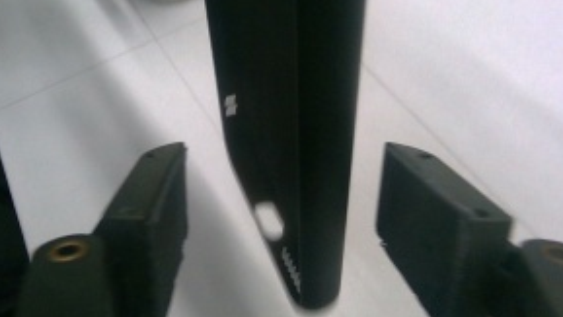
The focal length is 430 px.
Where along the depth axis is pixel (2,72), counting from the camera? Answer in centimeters. No need to be exact.
approximately 25 centimetres
Estimate depth: pixel (20,133). Answer in centimeters. No need to be exact.
approximately 22 centimetres
i need the depth for pixel (554,70)
Answer in centimeters. No need to be exact.
approximately 24 centimetres
